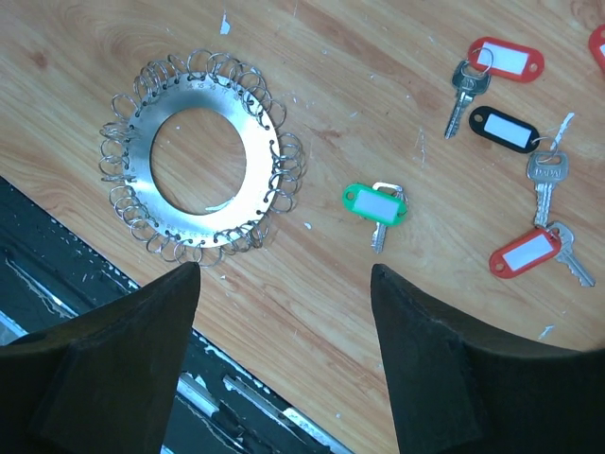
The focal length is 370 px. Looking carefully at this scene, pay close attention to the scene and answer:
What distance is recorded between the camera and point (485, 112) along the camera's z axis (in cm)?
25.0

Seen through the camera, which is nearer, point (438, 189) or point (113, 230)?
point (438, 189)

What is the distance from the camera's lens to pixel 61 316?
13.68 inches

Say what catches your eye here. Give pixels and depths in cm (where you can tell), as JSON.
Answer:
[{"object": "keyring", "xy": [198, 94]}, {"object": "green-tagged key", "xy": [375, 206], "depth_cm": 27.2}]

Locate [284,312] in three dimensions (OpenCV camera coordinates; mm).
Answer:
(-13, 73, 306)

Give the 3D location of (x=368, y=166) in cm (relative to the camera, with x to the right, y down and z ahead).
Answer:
(5.1, -4.3, 27.5)

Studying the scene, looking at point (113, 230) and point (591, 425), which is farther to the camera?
point (113, 230)

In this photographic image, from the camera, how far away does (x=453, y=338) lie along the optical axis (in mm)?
76

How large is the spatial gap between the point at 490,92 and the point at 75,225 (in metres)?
0.360

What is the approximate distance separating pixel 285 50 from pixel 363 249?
0.529ft

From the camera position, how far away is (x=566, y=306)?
0.261 metres

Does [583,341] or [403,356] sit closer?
[403,356]

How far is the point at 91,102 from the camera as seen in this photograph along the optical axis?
314 millimetres

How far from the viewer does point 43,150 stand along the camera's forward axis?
0.331 meters

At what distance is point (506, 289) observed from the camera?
26.8cm

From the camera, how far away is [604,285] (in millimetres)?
254

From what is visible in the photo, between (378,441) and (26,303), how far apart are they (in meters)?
0.352

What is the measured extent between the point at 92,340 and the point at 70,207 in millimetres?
313
